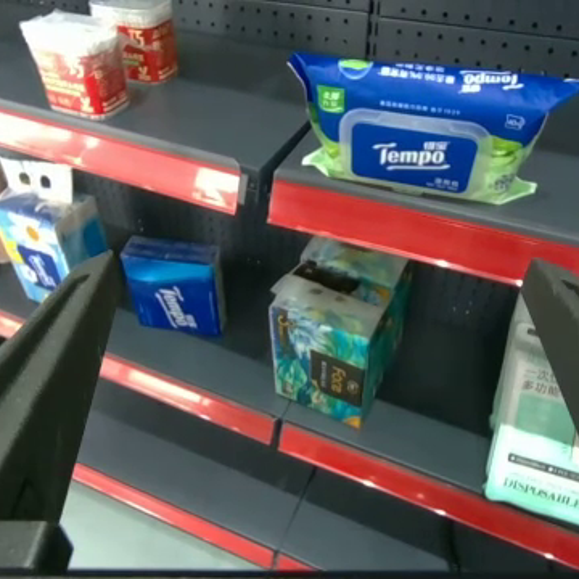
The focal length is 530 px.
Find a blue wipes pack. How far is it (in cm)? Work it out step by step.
Position in the image: (431, 119)
Opposite edges: (424, 194), (436, 64)
Size in the image = √((436 − 424)² + (194 − 64)²) = 131 px
Actual size ≈ 9.4 cm
Distance from the camera = focal length × actual size / size in the image = 530 × 9.4 / 131 = 38.0 cm
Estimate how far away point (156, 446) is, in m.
0.979
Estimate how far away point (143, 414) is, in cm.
102.7
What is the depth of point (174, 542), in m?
0.974
